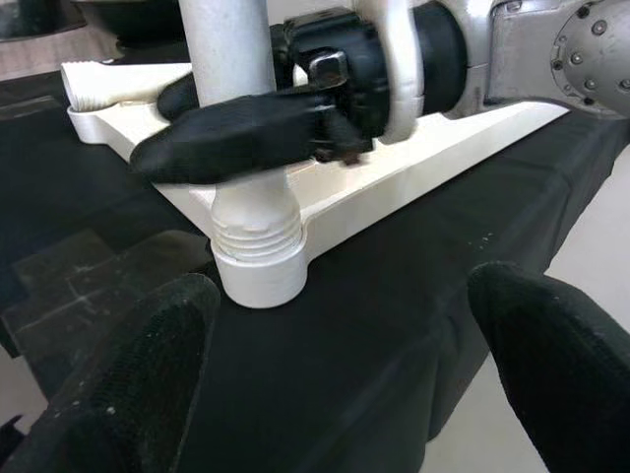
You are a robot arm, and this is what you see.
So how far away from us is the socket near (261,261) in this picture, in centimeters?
20.2
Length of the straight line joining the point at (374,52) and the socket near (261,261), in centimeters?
10.9
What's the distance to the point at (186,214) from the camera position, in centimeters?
27.8
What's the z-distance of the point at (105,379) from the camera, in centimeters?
6.0
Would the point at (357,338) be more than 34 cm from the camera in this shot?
no
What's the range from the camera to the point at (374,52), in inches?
5.6
